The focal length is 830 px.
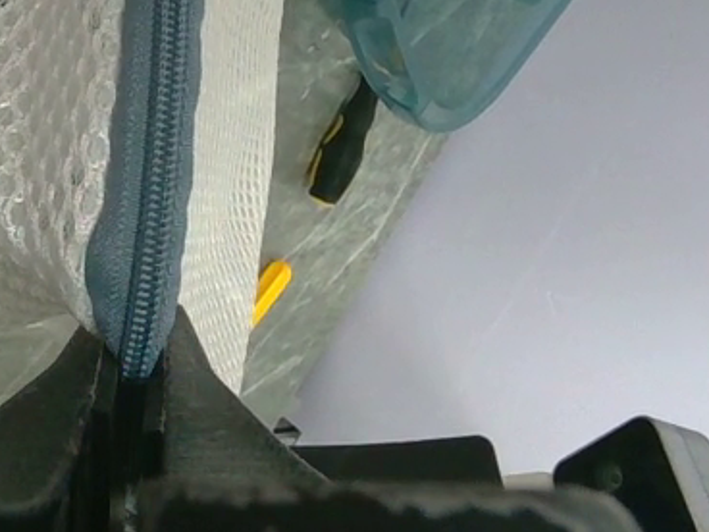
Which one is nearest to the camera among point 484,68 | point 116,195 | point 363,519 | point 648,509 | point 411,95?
point 363,519

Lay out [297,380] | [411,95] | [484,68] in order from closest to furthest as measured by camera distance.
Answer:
[411,95] → [484,68] → [297,380]

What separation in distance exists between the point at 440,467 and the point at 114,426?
175 mm

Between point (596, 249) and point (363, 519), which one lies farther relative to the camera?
point (596, 249)

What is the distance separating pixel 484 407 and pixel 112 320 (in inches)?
28.90

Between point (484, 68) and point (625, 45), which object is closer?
point (484, 68)

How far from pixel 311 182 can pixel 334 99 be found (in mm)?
64

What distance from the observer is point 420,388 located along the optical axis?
31.94 inches

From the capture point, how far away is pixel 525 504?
0.118ft

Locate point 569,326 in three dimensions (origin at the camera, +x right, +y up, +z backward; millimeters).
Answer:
(178, -51, -769)

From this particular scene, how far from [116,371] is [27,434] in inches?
0.85

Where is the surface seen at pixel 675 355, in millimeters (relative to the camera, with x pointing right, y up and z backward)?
(251, -70, -739)

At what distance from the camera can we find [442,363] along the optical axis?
0.806 meters

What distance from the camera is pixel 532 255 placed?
0.787 metres

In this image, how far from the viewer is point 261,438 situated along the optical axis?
0.086m

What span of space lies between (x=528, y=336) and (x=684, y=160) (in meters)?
0.193

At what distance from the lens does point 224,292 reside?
214mm

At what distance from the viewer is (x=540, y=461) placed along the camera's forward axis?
76.7cm

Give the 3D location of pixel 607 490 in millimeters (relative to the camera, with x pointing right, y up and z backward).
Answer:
(70, -64, -262)

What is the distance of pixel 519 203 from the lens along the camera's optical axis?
796 mm

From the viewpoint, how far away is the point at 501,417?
2.566 feet

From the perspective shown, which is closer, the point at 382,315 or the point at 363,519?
the point at 363,519

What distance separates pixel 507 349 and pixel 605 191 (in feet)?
0.527
